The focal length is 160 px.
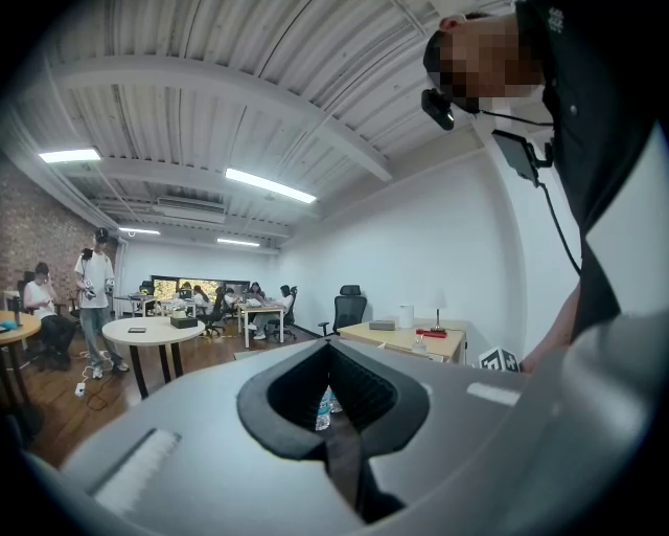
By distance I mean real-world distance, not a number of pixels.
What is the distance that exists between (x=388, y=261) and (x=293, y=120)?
1.932m

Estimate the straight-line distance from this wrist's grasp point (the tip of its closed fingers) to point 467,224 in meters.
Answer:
1.948

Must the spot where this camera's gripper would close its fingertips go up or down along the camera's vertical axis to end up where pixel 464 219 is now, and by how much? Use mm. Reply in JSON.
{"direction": "up", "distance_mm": 542}

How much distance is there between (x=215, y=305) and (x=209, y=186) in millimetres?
2509

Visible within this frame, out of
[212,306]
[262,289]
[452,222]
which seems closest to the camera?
[452,222]

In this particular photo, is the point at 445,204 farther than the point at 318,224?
No

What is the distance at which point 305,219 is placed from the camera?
3791mm

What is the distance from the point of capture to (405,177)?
1.818 m

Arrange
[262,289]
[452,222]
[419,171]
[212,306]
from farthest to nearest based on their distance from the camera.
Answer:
1. [262,289]
2. [212,306]
3. [419,171]
4. [452,222]

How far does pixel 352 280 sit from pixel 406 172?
178.0 cm

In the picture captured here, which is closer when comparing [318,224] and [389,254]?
[389,254]

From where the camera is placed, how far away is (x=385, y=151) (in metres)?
1.807

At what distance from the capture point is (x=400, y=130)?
4.748 feet

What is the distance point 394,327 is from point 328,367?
4.690 ft

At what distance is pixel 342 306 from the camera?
2.341 m

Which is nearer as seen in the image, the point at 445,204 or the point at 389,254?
the point at 445,204

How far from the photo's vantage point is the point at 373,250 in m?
2.280

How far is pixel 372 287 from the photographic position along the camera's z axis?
2.253 metres

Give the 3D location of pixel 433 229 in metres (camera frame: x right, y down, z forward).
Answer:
(1.200, -0.412, 1.630)

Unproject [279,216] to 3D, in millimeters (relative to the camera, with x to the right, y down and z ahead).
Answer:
(-1247, -1205, 3700)

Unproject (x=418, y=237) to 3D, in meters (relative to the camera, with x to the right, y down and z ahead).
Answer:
(1.077, -0.341, 1.766)

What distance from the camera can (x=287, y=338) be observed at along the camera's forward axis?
307.2 centimetres

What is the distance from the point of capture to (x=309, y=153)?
1.875 m

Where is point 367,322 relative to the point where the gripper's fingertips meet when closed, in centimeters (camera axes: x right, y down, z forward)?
(40.3, 59.0, 155.9)

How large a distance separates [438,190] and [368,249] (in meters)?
1.250

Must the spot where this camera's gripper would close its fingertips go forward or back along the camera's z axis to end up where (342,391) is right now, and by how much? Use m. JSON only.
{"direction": "back", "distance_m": 0.021}

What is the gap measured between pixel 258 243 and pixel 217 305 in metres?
2.057
